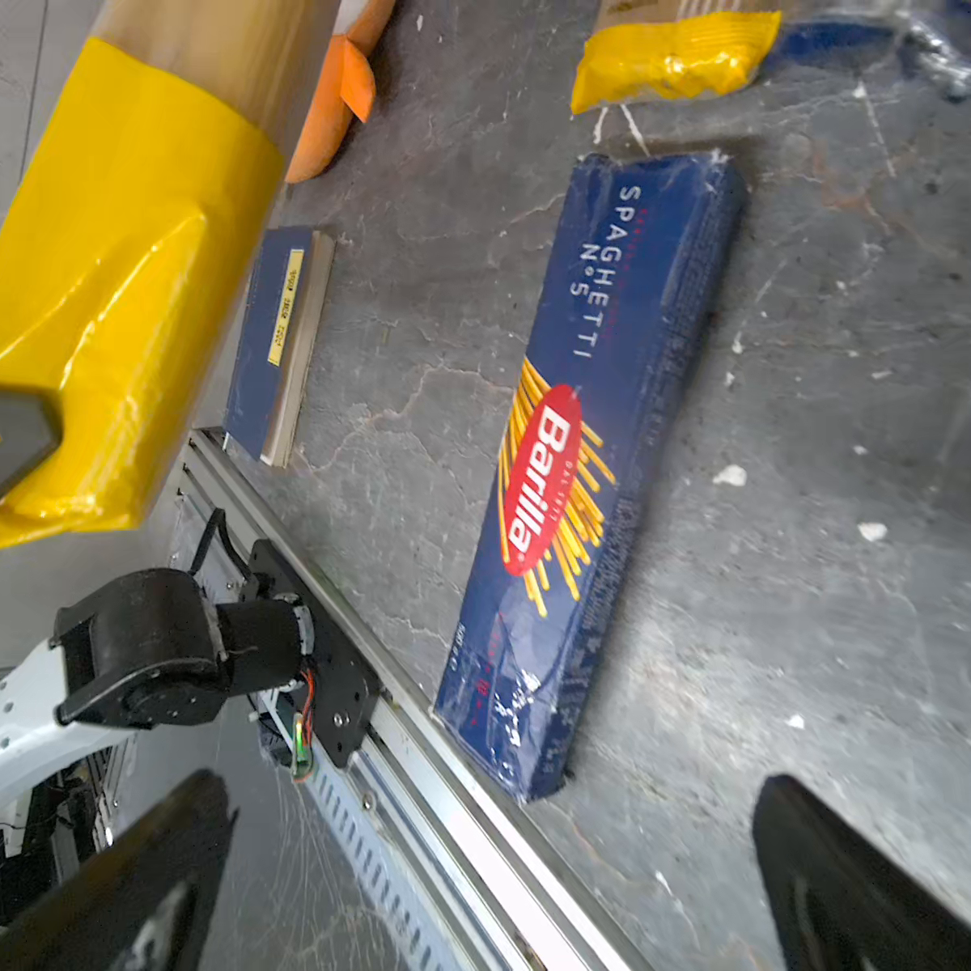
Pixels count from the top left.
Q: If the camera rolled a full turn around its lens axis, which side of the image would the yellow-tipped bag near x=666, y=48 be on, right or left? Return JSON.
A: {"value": "right"}
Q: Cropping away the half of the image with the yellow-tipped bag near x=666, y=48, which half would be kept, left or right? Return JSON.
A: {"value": "left"}
